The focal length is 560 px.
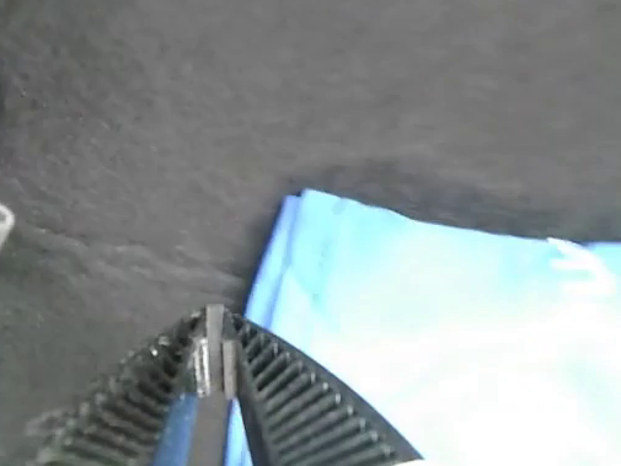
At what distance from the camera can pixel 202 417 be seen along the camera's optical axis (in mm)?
180

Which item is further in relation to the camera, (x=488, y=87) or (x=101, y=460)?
(x=488, y=87)

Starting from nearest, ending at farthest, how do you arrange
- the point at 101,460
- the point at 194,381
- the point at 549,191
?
the point at 101,460 < the point at 194,381 < the point at 549,191

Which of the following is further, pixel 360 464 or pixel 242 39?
pixel 242 39

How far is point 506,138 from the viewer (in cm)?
15.1

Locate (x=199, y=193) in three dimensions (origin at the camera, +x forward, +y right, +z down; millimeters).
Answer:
(152, -30, -11)

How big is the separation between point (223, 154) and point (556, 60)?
86mm

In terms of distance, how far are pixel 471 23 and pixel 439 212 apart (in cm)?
4.8

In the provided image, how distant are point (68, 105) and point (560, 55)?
12.4 cm

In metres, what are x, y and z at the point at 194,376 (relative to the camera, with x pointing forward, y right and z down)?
(0.113, -0.024, 0.030)

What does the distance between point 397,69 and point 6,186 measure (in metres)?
0.108

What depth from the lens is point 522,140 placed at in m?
0.151

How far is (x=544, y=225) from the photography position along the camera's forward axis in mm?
161

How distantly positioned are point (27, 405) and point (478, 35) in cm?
16.9

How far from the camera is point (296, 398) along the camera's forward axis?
0.098 metres

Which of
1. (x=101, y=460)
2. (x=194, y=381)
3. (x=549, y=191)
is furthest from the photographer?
(x=549, y=191)

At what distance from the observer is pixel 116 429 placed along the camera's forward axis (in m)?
0.086

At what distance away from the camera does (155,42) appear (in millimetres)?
138

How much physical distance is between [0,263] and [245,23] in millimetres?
96

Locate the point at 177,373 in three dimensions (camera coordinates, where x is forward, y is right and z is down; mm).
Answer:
(105, -25, 27)

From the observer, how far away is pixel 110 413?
0.089 meters

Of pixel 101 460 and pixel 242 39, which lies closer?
pixel 101 460

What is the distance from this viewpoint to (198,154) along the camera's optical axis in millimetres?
148
